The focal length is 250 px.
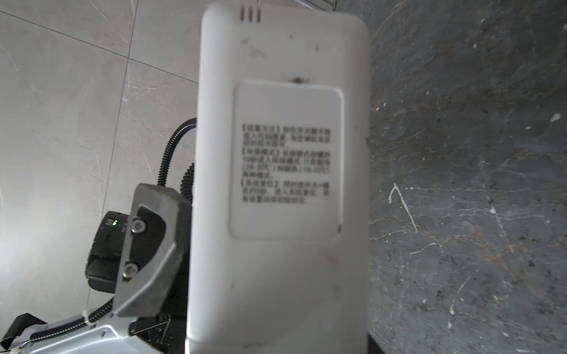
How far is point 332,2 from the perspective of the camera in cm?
68.1

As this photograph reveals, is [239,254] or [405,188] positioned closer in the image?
[239,254]

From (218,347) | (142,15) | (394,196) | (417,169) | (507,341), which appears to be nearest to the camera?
(218,347)

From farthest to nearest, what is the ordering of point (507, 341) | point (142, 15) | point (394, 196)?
point (142, 15)
point (394, 196)
point (507, 341)

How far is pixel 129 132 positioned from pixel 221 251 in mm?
648

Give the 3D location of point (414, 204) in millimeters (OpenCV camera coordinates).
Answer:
(153, 32, 298)

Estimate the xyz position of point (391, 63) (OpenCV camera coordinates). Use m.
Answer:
(0.162, -0.159, 0.395)

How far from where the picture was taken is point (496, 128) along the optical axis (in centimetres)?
23.7

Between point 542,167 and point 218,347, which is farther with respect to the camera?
point 542,167

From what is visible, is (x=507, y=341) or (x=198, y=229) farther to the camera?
(x=507, y=341)

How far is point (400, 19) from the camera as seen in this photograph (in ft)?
1.314

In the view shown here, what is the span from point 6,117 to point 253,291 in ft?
2.452

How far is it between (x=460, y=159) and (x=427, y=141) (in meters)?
0.048

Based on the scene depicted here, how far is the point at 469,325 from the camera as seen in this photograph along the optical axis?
0.707 feet

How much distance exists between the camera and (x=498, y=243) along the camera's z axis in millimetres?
213

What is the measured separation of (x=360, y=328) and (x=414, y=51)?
38.3cm

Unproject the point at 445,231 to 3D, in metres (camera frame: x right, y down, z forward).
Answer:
(0.164, 0.053, 0.257)

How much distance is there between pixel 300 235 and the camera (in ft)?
0.221

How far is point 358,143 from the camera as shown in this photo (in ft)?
0.236

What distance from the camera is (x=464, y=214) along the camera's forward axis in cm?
24.3

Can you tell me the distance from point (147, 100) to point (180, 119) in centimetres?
8.1

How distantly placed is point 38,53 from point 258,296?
28.88 inches

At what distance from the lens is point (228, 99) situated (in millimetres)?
68
